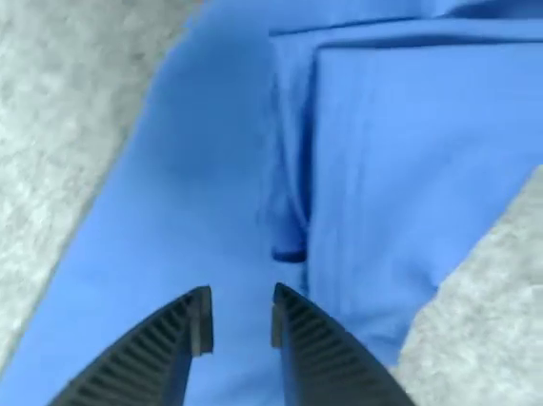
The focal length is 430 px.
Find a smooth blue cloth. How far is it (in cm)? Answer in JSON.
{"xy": [355, 134], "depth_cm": 14.6}
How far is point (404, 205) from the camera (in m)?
0.151
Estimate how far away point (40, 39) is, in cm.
16.1
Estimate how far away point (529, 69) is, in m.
0.133
